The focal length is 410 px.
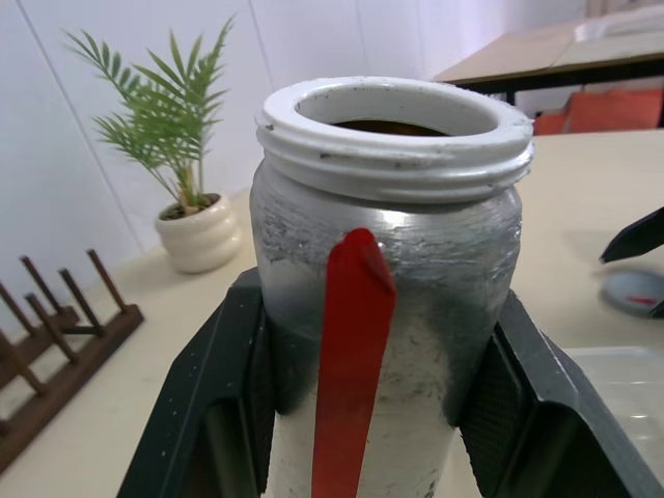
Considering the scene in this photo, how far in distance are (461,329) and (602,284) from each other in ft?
1.20

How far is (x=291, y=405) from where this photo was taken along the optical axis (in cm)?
7.4

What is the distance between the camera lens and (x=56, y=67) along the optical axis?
0.48 m

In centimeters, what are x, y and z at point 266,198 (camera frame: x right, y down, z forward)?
(-1.0, -0.8, 6.2)

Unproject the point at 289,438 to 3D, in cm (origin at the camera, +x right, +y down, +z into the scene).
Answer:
(-0.8, 3.7, 8.0)

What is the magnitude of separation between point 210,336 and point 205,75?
1.438 ft

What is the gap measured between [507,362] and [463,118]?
0.04 meters

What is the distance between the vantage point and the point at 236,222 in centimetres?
51.1

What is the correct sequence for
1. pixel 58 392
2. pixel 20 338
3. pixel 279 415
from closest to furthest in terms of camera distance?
pixel 279 415, pixel 58 392, pixel 20 338

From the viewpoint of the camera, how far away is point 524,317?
2.78 inches

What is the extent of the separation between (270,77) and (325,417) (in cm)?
75.3

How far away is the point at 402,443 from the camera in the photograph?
7.2 centimetres

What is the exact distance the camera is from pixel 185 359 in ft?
0.21

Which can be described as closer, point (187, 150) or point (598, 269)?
point (598, 269)

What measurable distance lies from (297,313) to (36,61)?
1.883 ft

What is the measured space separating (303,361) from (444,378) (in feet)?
0.07

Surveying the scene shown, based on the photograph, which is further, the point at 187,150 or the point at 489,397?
the point at 187,150

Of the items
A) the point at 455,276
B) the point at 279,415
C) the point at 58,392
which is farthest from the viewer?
the point at 58,392

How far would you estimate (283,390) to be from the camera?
0.07 m

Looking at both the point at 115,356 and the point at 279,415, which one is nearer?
the point at 279,415

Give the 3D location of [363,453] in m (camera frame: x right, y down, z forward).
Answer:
(0.006, 0.036, 0.072)

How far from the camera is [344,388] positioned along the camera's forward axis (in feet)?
0.21

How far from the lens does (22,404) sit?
34.6 cm
